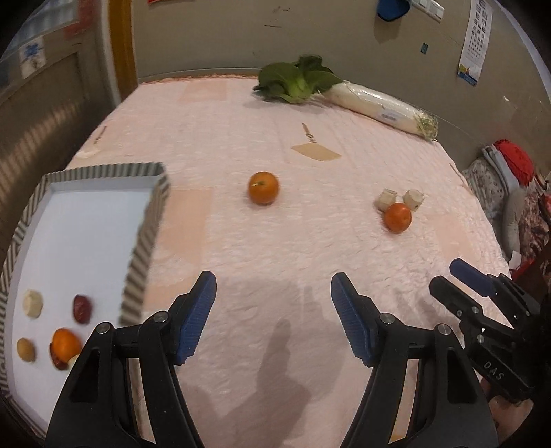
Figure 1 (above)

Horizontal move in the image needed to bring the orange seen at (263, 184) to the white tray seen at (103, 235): left.
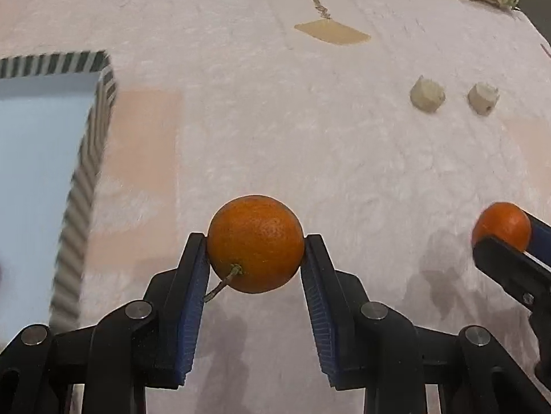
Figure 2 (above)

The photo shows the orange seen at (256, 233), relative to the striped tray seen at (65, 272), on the right.
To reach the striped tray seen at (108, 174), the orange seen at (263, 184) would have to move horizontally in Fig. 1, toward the left.
